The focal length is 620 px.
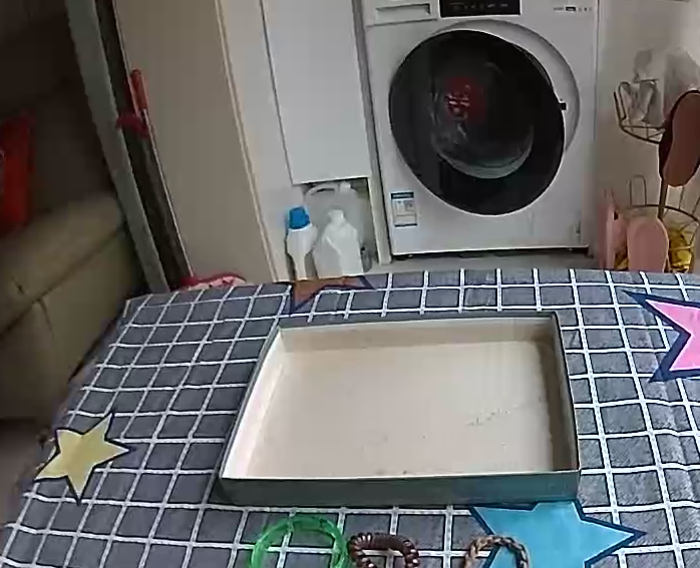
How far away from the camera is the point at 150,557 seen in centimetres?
46.5

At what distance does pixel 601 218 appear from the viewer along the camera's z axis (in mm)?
1576

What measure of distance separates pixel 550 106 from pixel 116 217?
1.105 m

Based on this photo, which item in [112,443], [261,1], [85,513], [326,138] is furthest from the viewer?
[326,138]

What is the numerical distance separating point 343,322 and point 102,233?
1.096 meters

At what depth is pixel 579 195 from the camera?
64.07 inches

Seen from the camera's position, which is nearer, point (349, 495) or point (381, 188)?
point (349, 495)

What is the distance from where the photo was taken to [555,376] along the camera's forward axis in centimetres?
54.8

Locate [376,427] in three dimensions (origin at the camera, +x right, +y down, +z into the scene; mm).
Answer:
(22, 126, 535)

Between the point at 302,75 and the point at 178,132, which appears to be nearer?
the point at 178,132

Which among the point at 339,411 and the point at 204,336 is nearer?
the point at 339,411

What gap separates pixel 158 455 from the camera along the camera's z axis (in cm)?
56.9

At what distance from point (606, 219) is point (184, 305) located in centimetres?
114.7

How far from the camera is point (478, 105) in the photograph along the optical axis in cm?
145.5

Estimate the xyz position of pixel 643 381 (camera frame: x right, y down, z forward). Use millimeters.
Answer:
(271, 86, 522)

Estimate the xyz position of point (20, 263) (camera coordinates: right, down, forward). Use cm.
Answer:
(-74.7, -8.0, 125.3)

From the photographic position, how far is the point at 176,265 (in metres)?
1.606

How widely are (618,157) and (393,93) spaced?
623mm

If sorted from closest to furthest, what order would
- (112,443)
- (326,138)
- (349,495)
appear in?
(349,495), (112,443), (326,138)

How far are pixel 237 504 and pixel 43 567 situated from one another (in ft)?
0.669

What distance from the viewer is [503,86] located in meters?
1.388

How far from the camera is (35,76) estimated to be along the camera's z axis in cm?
166.0

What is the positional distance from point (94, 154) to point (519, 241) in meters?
1.235
